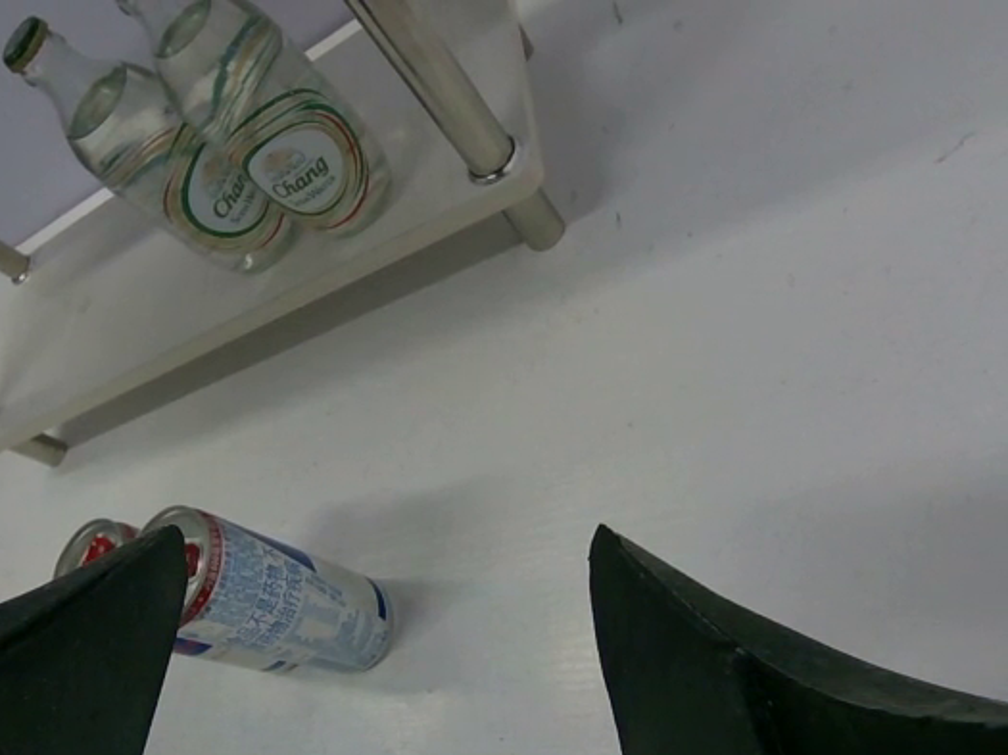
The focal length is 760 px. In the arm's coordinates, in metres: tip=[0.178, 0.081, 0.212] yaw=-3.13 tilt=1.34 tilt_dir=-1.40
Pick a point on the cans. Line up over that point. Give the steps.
Cans: at (271, 596)
Where the gripper would land: (686, 678)
Offset right in the image ≈ -0.144 m
Offset up in the image ≈ 0.033 m
Image right, in the arm's axes = (cos(yaw), sin(yaw)) = (cos(-3.13), sin(-3.13)) = (-1.000, -0.012)
Image up, in the arm's axes = (-sin(yaw), cos(yaw)) = (0.012, -1.000)
Move = offset right × image right + offset up × image up = -0.144 × (-1.000, -0.012) + 0.033 × (0.012, -1.000) = (0.144, -0.031) m
New position = tip + move = (0.178, 0.081) + (0.144, -0.031) = (0.322, 0.050) m
Length of the move = √(0.144² + (-0.031)²) = 0.147 m
Lined up to begin with (within 0.02 m)? 0.147 ≥ 0.02, so no
